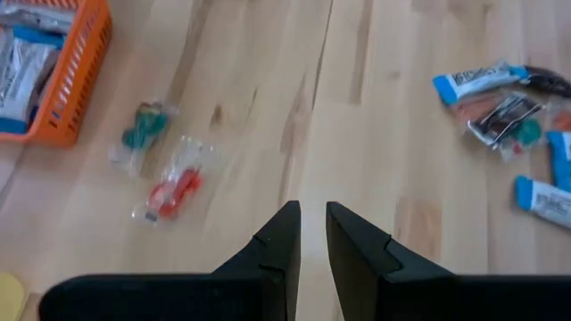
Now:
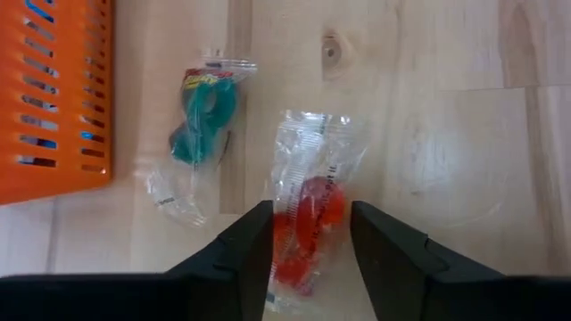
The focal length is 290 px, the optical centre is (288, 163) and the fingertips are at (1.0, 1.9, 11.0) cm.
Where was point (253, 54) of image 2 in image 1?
[179, 106]
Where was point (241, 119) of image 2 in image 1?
[163, 135]
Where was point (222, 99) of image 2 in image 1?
[158, 122]
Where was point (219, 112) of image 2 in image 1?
[155, 128]
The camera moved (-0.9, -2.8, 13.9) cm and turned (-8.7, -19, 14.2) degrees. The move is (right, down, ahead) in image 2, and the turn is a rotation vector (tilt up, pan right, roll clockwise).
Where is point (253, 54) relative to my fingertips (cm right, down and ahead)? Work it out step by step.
Same point in image 1: (179, 106)
Lens distortion: small
Without the rotation = (179, 106) rotated by (8.7, 19, -14.2) degrees = (262, 81)
Disparity in y = 81 - 54 = 27 px
Pixels from centre = 81 - 163 = -82 px
Depth = (focal length * move down - pixels from centre * move ahead) / disparity = (290 * (-2.8) - (-82) * 13.9) / 27 = (-812 - (-1139.8)) / 27 = 327.8 / 27 = 12.1 cm
Right of the camera = (x - centre x) * depth / focal length = (253 - 288) * 12.1 / 290 = -1.5 cm
Down from the camera = (y - centre y) * depth / focal length = (54 - 163) * 12.1 / 290 = -4.5 cm
Offset = (right, down, depth) - fingertips = (-1.5, -4.5, 12.1) - (1.0, 1.9, 11.0) = (-2.5, -6.4, 1.1) cm
Is that point where the fingertips would close? no
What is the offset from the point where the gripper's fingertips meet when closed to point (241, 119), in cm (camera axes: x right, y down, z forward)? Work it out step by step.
Same point in image 1: (163, 135)
Lens distortion: small, but the shift is too small to rely on once the turn is undone
Depth by eye ≈ 12.3 cm
Right of the camera = (x - centre x) * depth / focal length = (241 - 288) * 12.3 / 290 = -2.0 cm
Down from the camera = (y - centre y) * depth / focal length = (119 - 163) * 12.3 / 290 = -1.9 cm
Offset = (right, down, depth) - fingertips = (-2.0, -1.9, 12.3) - (1.0, 1.9, 11.0) = (-3.0, -3.8, 1.3) cm
Is that point where the fingertips would close? no
